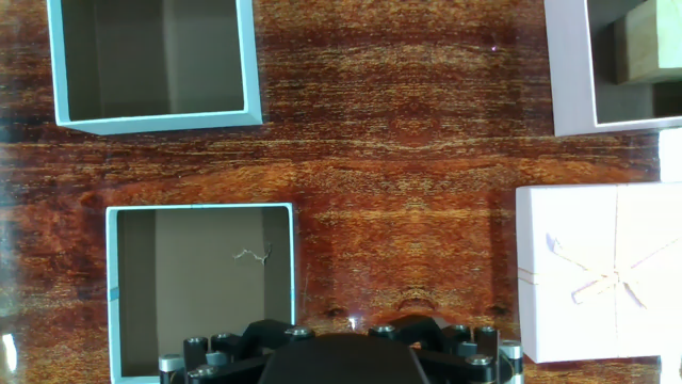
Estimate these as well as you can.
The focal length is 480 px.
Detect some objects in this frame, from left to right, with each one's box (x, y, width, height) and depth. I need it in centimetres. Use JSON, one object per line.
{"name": "light blue open box", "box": [47, 0, 215, 134], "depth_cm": 43.8}
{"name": "light blue open box", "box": [105, 203, 191, 181], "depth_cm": 44.2}
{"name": "white gift box lid", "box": [517, 182, 165, 181], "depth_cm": 41.5}
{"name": "white open box", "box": [545, 0, 137, 135], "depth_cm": 38.2}
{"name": "wooden block", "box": [615, 0, 67, 83], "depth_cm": 39.4}

